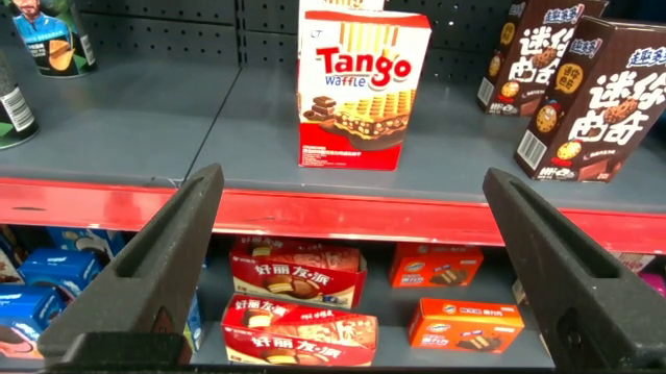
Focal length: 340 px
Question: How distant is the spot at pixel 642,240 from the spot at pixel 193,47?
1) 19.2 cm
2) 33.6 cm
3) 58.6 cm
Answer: 3)

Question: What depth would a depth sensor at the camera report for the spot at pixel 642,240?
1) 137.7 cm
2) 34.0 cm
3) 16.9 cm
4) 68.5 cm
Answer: 2)

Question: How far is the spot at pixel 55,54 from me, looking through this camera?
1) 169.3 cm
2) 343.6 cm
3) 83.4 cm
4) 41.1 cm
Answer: 4)

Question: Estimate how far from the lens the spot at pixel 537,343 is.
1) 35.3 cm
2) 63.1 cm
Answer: 2)

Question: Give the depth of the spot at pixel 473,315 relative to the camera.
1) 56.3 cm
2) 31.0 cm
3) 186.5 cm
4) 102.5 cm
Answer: 1)

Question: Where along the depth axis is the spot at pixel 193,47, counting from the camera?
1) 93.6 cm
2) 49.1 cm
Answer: 2)

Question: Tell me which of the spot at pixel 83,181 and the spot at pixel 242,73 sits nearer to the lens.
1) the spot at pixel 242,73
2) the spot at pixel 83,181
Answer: 2)

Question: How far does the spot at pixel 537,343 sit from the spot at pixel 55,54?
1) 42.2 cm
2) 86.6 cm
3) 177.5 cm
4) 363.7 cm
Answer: 2)

